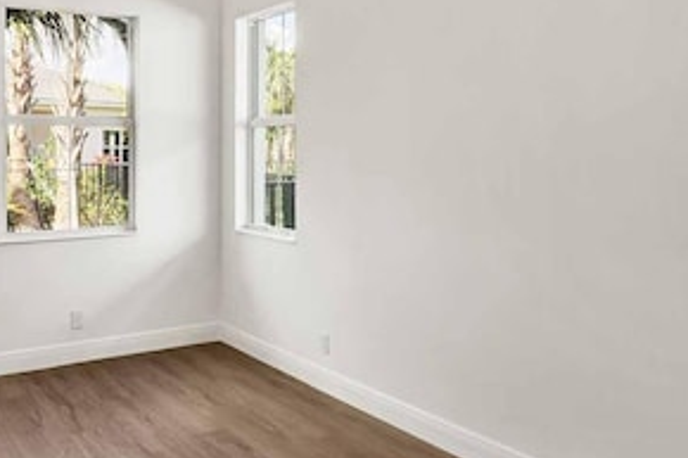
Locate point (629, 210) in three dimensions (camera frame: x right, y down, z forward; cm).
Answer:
(97, -7, 265)

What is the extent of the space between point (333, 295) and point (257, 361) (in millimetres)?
927

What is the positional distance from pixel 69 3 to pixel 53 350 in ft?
6.76

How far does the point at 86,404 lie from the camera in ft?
13.9

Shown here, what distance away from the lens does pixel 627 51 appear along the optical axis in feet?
8.52

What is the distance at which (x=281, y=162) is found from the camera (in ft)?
16.1

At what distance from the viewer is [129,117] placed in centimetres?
507

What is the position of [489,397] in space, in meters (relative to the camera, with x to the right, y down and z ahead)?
(0.60, 0.67, 3.28)

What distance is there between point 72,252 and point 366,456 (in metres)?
2.39

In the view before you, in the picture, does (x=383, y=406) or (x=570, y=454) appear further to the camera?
(x=383, y=406)

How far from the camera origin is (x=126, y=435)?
3.80 metres

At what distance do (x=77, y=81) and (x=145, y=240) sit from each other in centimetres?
108

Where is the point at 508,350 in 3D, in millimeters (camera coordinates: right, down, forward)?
(655, 469, 3176)

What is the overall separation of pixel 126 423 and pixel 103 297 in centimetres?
129

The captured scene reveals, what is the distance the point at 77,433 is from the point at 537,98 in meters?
2.57

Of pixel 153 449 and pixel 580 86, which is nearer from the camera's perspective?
pixel 580 86

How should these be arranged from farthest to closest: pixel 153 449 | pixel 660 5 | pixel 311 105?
pixel 311 105 → pixel 153 449 → pixel 660 5

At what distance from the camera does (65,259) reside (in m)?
4.91

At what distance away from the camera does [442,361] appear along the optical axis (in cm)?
353

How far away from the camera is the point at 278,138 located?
4911 millimetres

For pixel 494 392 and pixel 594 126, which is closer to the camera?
pixel 594 126

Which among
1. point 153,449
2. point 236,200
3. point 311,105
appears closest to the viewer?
point 153,449

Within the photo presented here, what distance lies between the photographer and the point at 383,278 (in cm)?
387
